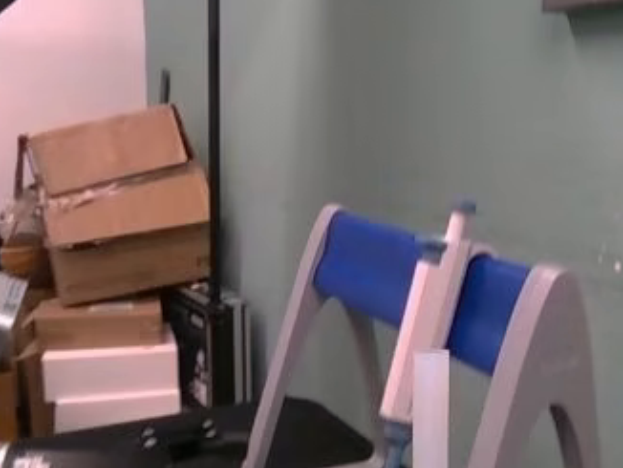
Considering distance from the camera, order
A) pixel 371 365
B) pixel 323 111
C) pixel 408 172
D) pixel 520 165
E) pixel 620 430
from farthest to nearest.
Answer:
pixel 323 111 > pixel 408 172 > pixel 520 165 > pixel 620 430 > pixel 371 365

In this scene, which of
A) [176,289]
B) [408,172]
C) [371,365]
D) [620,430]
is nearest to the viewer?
[371,365]

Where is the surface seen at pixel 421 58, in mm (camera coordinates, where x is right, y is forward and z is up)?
(170, 1154, 268)

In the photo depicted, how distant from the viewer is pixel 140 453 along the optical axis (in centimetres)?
49.3

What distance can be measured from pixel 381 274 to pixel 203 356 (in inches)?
52.00

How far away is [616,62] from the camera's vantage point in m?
0.820

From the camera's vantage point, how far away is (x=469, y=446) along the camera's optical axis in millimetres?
1108

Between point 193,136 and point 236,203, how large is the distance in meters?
0.398

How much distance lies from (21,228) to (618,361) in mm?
1816

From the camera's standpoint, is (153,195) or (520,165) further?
(153,195)

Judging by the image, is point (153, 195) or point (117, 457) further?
point (153, 195)

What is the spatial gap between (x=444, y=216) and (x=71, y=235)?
1.030 metres

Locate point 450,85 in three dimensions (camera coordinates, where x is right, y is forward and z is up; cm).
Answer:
(20.4, 109.6, 21.7)

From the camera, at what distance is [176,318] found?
1.981 m

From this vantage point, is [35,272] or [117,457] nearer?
[117,457]

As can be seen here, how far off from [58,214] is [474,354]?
152.7cm

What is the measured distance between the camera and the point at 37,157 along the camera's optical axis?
1.837 meters

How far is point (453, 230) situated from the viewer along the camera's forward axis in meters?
0.470

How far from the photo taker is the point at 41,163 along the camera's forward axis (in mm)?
1836

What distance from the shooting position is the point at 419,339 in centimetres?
46.6

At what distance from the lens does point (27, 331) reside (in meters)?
1.876

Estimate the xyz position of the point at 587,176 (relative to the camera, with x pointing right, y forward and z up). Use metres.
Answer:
(0.326, 0.865, 0.067)

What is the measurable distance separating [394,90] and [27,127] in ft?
5.571
